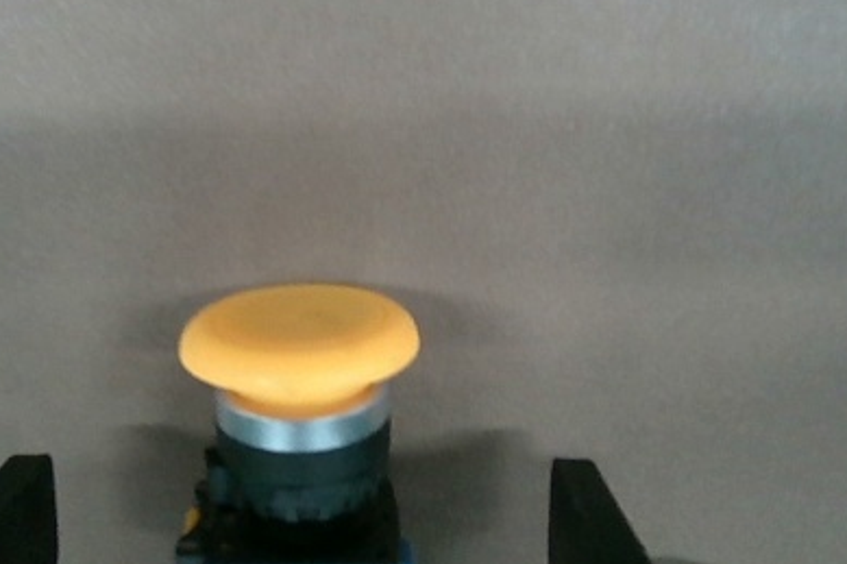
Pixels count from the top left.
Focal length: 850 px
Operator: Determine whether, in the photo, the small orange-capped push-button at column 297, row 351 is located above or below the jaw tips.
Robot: above
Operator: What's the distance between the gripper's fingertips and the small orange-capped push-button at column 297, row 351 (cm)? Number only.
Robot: 5.2
